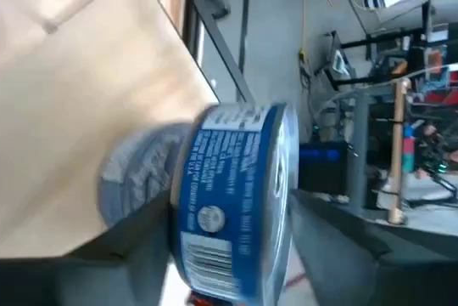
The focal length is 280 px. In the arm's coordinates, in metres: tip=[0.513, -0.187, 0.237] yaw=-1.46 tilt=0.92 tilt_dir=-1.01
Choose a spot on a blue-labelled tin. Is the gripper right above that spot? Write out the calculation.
Blue-labelled tin: pixel (234, 204)
Going straight down, the gripper lands at: (109, 183)
Offset right in the image ≈ -0.021 m, ignoring height (the point only appears right of the landing spot because of the viewpoint)
Offset up in the image ≈ 0.003 m
Image right, in the arm's axes = (cos(yaw), sin(yaw)) = (cos(-1.46), sin(-1.46)) = (0.111, -0.994)
Image up, in the arm's axes = (-sin(yaw), cos(yaw)) = (0.994, 0.111)
Move = offset right × image right + offset up × image up = -0.021 × (0.111, -0.994) + 0.003 × (0.994, 0.111) = (0.001, 0.021) m
New position = tip + move = (0.513, -0.187) + (0.001, 0.021) = (0.514, -0.166) m
Length of the move = √(0.001² + 0.021²) = 0.021 m
Lined up (within 0.02 m)? 0.021 ≥ 0.02, so no
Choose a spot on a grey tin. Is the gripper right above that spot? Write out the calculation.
Grey tin: pixel (136, 170)
Going straight down, the gripper lands at: (109, 183)
Offset right in the image ≈ -0.006 m, ignoring height (the point only appears right of the landing spot because of the viewpoint)
Offset up in the image ≈ 0.010 m
Image right, in the arm's axes = (cos(yaw), sin(yaw)) = (cos(-1.46), sin(-1.46)) = (0.111, -0.994)
Image up, in the arm's axes = (-sin(yaw), cos(yaw)) = (0.994, 0.111)
Move = offset right × image right + offset up × image up = -0.006 × (0.111, -0.994) + 0.010 × (0.994, 0.111) = (0.009, 0.007) m
New position = tip + move = (0.513, -0.187) + (0.009, 0.007) = (0.522, -0.180) m
Length of the move = √(0.009² + 0.007²) = 0.011 m
Lined up (within 0.02 m)? 0.011 < 0.02, so yes
